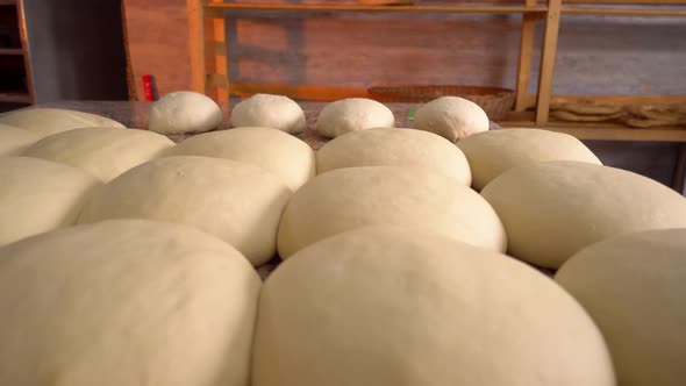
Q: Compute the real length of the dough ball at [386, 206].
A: ~220 millimeters.
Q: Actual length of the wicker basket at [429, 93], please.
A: ~387 millimeters.
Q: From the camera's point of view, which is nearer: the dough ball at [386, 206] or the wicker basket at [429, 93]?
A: The dough ball.
